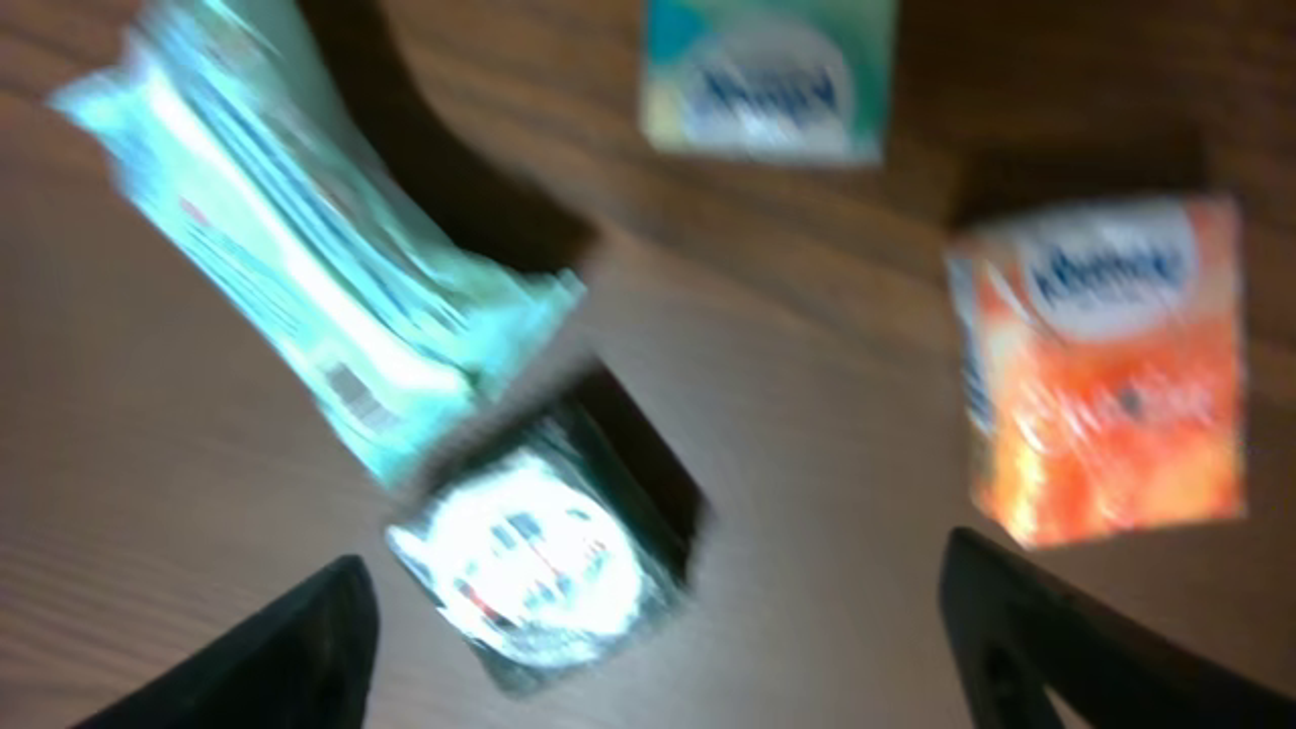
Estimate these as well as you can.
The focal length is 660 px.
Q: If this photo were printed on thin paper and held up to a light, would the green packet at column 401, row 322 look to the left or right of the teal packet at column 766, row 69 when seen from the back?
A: right
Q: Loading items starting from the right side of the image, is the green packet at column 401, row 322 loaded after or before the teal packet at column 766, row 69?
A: after
